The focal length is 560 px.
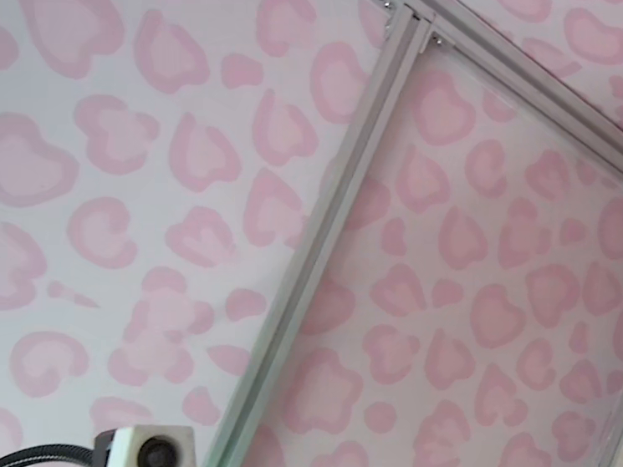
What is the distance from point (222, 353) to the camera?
58.6 cm

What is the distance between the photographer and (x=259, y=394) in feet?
1.81

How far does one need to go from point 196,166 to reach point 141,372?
0.615ft

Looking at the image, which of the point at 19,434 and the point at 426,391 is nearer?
the point at 19,434

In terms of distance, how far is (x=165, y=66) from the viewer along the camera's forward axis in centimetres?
58.8

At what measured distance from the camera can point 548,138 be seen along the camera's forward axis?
62.9 cm

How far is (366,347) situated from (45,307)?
0.29m

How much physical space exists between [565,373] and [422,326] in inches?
7.76

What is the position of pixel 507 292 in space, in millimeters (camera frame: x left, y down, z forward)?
(-225, 62, 622)

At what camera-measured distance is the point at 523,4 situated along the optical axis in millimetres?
532

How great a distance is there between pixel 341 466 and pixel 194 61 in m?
0.40

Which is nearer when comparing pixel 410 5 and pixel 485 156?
pixel 410 5

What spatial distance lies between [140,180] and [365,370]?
0.27 metres

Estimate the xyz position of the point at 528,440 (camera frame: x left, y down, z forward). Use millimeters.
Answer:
(-260, 235, 620)

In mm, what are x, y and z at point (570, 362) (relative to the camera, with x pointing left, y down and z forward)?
(-315, 145, 628)

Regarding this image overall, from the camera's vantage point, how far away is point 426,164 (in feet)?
2.01

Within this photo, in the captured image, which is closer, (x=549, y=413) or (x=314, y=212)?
(x=314, y=212)

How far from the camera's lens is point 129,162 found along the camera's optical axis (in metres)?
0.58

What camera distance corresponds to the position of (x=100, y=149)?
58.1 cm

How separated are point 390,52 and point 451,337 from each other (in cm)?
28.3

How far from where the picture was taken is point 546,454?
622 millimetres
